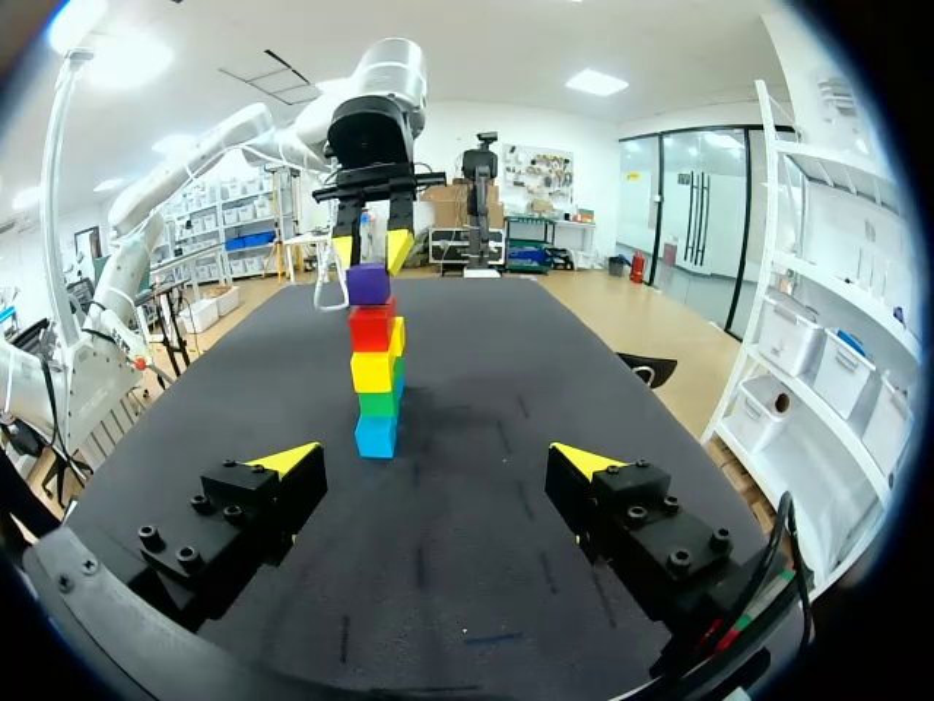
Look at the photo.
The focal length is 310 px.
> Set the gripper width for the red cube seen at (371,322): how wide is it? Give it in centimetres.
approximately 3.5 cm
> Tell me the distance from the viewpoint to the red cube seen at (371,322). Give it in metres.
approximately 0.235 m
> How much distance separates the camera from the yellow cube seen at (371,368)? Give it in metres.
approximately 0.242 m
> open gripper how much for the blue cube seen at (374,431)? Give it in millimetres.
approximately 34 mm
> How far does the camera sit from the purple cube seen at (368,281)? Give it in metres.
approximately 0.237 m
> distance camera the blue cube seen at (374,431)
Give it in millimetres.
approximately 247 mm
